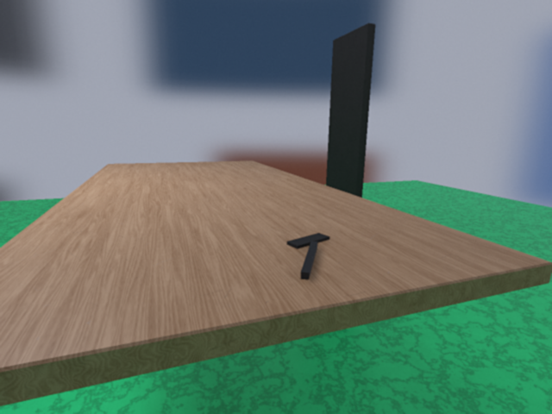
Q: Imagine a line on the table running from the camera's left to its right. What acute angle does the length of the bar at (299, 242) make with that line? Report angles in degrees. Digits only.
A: 39
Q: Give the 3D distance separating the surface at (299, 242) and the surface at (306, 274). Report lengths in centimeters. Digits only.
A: 10
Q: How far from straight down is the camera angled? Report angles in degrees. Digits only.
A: 76
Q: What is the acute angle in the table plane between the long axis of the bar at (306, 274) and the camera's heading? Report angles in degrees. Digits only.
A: 12
